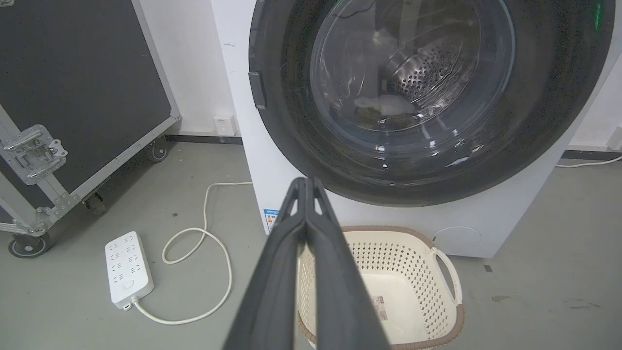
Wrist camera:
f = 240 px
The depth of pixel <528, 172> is 457 mm.
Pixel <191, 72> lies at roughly 1062 mm from the camera.
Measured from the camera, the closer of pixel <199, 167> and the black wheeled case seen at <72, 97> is the black wheeled case seen at <72, 97>.
